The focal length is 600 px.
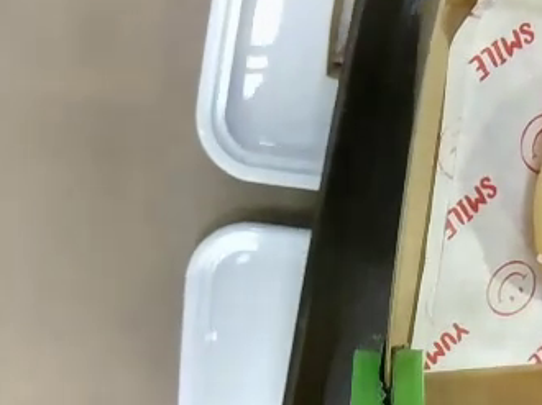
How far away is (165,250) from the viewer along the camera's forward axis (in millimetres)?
438

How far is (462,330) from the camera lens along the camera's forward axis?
0.528 feet

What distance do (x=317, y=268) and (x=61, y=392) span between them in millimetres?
367

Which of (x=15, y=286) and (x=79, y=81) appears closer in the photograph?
(x=79, y=81)

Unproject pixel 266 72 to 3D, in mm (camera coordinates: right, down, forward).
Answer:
(-4, -88, 398)

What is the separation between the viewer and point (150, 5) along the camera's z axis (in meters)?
0.397

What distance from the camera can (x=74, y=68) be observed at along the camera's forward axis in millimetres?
408

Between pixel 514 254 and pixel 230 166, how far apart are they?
26.2cm

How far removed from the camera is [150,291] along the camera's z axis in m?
0.446

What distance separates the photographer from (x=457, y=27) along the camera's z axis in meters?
0.132

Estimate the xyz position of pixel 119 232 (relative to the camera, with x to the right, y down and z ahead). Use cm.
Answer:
(-11.4, 2.1, 43.5)

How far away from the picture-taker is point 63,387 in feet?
1.540

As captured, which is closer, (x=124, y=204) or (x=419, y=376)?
(x=419, y=376)

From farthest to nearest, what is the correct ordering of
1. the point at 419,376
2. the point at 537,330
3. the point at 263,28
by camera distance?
the point at 263,28, the point at 537,330, the point at 419,376

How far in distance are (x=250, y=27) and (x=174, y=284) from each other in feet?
0.646

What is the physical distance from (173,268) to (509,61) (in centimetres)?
34.3

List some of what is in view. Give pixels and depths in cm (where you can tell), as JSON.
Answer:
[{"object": "cardboard box", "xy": [483, 397], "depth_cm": 16.1}, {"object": "dark serving tray", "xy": [358, 159]}]

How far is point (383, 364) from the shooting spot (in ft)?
0.453
